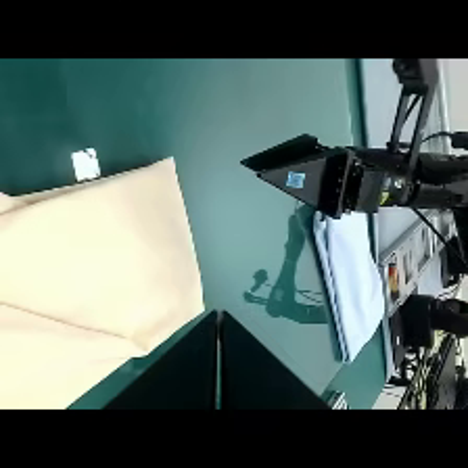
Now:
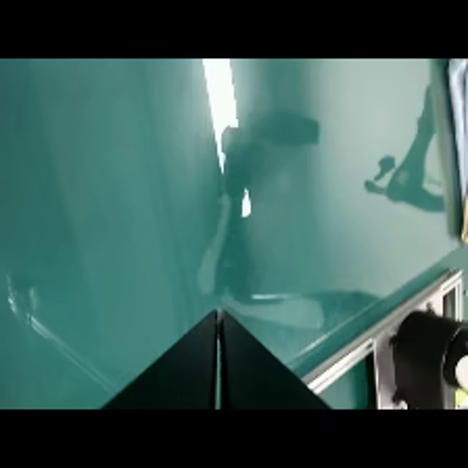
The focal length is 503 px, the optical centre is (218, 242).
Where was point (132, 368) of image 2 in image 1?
out of view
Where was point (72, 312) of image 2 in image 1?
out of view
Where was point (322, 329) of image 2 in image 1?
out of view
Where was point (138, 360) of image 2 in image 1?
out of view
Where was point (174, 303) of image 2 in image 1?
out of view
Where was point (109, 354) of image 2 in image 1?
out of view
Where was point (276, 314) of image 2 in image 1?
out of view
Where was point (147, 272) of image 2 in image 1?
out of view
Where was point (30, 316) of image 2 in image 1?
out of view
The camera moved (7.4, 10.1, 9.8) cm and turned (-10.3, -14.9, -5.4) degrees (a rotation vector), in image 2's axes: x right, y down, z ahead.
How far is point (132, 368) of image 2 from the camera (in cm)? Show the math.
Same point in image 1: out of view, so can't triangulate
Estimated depth ≈ 44.2 cm
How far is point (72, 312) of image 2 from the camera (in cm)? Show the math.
Same point in image 1: out of view, so can't triangulate
Estimated depth ≈ 39.5 cm
